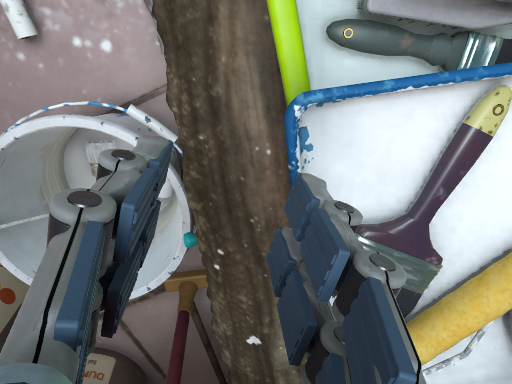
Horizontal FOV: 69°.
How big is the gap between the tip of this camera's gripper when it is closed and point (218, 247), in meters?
0.322

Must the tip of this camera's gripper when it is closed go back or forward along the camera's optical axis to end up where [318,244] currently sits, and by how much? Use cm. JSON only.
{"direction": "back", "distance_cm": 2.6}

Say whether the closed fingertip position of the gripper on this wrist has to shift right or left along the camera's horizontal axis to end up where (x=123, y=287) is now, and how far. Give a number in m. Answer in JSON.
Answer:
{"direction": "left", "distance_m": 0.026}

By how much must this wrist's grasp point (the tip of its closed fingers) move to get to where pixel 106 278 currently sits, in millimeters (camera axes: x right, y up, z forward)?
(-34, -13, -32)

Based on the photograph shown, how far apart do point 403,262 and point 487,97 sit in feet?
0.484

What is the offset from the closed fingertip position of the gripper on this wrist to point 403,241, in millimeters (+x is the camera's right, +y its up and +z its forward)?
(139, -29, 168)

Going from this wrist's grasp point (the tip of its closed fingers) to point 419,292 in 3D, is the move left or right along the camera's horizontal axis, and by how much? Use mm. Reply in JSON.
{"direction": "right", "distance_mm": 164}

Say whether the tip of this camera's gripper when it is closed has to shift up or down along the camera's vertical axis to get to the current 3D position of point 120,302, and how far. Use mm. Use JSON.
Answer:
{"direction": "down", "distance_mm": 19}

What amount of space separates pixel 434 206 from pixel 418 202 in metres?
0.013

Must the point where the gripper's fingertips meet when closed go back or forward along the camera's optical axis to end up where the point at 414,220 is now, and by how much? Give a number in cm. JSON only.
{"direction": "forward", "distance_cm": 16.3}

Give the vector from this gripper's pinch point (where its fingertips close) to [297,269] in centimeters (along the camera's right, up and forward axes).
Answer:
(3.0, -1.8, 0.2)

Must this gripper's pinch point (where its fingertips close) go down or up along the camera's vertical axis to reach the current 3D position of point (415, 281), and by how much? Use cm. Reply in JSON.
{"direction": "down", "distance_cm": 6.7}

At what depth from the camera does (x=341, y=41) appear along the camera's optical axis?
326 millimetres

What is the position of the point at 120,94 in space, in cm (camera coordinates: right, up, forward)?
(-24.8, 17.8, 67.6)

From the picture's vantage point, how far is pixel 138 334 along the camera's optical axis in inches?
35.93

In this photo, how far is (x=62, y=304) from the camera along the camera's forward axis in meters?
0.061

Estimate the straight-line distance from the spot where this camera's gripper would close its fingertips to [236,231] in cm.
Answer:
29.1

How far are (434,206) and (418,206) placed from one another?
0.012 meters

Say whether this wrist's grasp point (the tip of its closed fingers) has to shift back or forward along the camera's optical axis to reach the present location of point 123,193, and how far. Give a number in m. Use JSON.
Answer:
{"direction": "back", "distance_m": 0.042}

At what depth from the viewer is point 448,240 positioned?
340 millimetres
